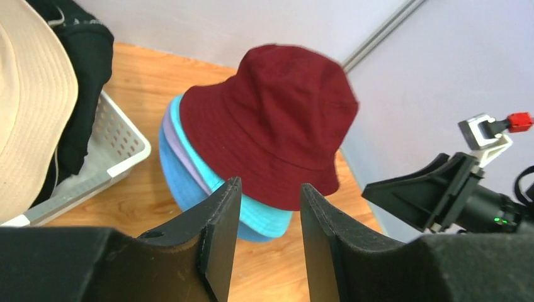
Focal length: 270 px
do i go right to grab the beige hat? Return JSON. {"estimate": false}
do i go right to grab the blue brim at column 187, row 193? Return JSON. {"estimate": false}
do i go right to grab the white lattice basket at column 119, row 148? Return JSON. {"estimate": false}
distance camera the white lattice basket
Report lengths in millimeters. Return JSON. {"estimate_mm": 376}
